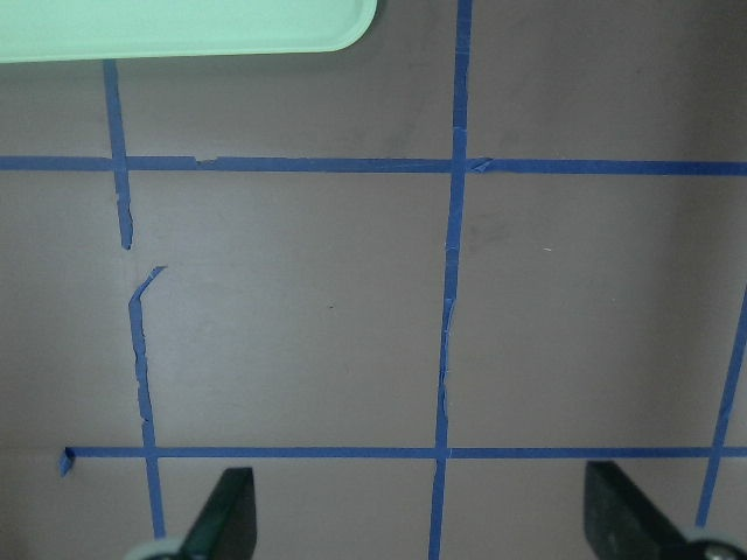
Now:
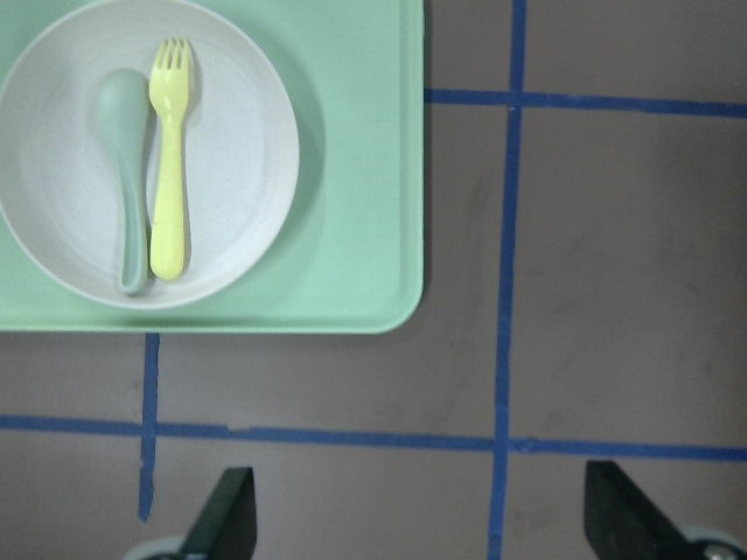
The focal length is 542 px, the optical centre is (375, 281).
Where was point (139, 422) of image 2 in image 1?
[109, 157]
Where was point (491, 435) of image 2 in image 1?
[449, 157]
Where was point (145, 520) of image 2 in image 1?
[128, 250]
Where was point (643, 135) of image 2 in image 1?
out of view
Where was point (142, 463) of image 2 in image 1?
[118, 196]
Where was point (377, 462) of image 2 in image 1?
[341, 187]
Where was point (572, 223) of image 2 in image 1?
out of view
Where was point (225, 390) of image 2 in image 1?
[189, 120]
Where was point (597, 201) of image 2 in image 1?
out of view
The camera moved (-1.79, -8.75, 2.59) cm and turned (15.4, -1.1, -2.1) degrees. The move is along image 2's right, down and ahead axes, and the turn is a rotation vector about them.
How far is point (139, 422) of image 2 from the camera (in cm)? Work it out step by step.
Same point in image 1: (109, 157)
Lens distortion: small
Without the rotation = (109, 157) rotated by (-15.4, 1.1, 2.1) degrees = (131, 296)
Parallax in y = 296 − 422 = -126 px
Pixels from centre = 296 − 281 = 15 px
Depth = (focal length × move down − pixels from centre × move ahead) / parallax = (542 × (-8.75) − 15 × 2.59) / (-126) = (-4742.5 − 38.85) / (-126) = -4781.35 / (-126) = 37.9 cm
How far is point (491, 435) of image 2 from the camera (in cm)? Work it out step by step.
Same point in image 1: (449, 157)
Lens distortion: small
Without the rotation = (449, 157) rotated by (-15.4, 1.1, 2.1) degrees = (460, 308)
Parallax in y = 308 − 435 = -127 px
Pixels from centre = 308 − 281 = 27 px
Depth = (focal length × move down − pixels from centre × move ahead) / parallax = (542 × (-8.75) − 27 × 2.59) / (-127) = (-4742.5 − 69.93) / (-127) = -4812.43 / (-127) = 37.9 cm
